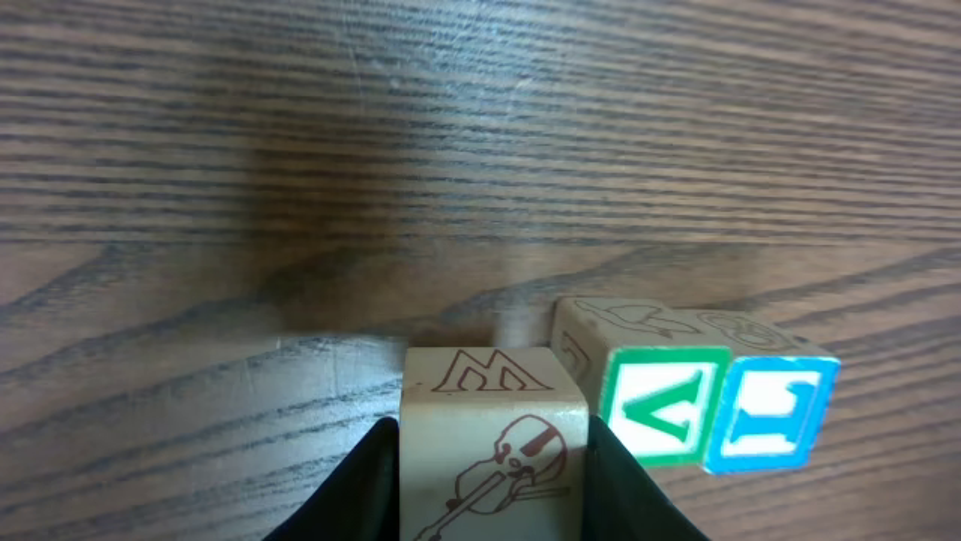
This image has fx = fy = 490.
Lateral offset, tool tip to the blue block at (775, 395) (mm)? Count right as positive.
68
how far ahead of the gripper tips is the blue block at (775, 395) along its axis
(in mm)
17
